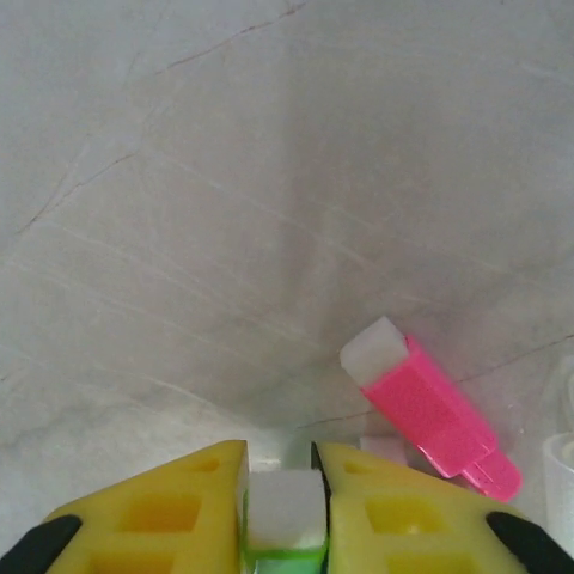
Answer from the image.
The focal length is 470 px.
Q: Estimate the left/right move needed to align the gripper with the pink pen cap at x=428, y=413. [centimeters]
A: 2.6 centimeters right.
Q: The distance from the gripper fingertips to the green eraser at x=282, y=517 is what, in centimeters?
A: The gap is 2.5 centimeters.
